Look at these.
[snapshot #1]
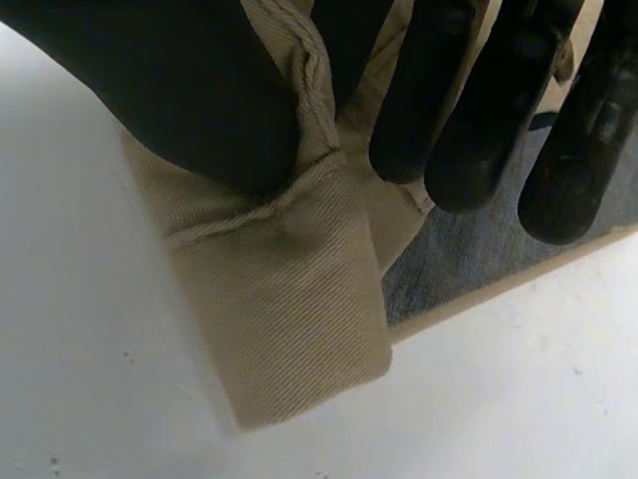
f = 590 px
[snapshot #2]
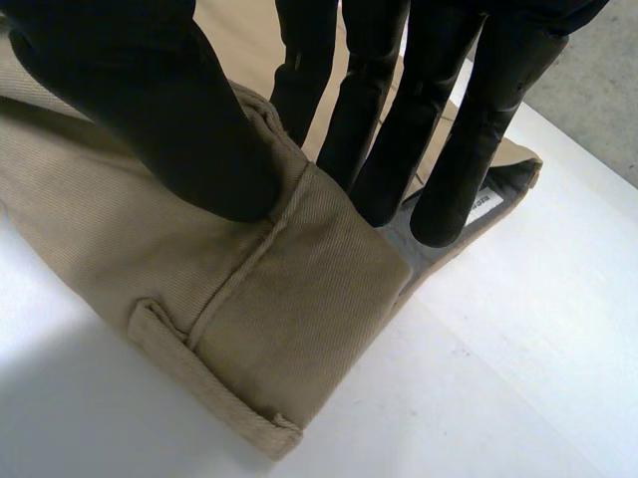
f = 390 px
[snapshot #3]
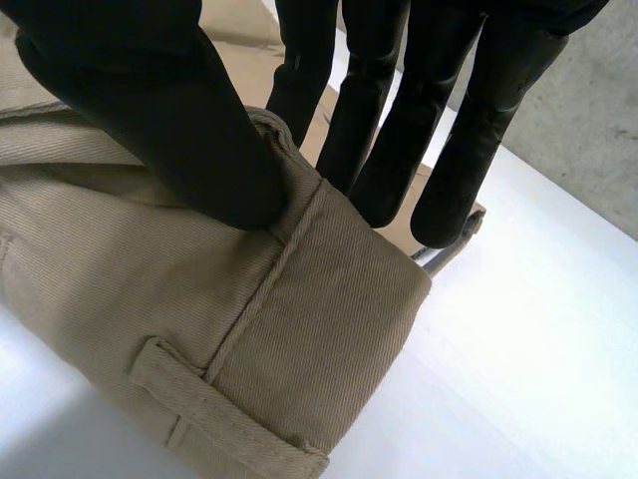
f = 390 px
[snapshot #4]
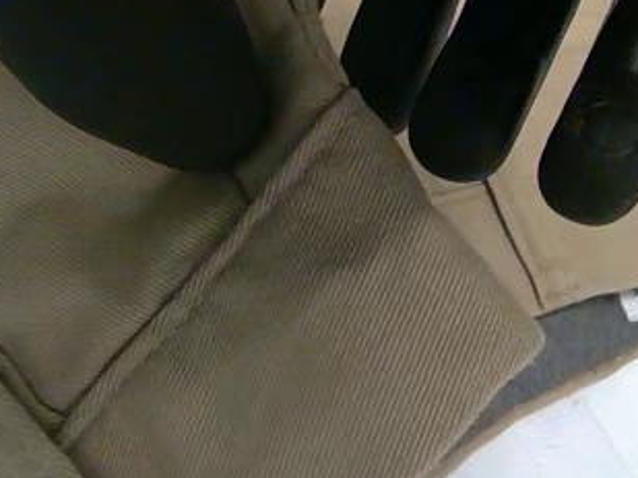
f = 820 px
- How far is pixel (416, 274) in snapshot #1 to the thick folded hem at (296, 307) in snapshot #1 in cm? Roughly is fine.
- That's roughly 5cm.
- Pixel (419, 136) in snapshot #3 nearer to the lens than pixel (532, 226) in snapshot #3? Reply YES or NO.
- YES
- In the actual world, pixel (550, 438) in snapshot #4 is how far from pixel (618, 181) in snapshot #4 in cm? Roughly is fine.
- Best guess: 13cm.
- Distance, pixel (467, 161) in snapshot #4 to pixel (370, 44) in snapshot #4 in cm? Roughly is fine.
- It comes to 3cm.
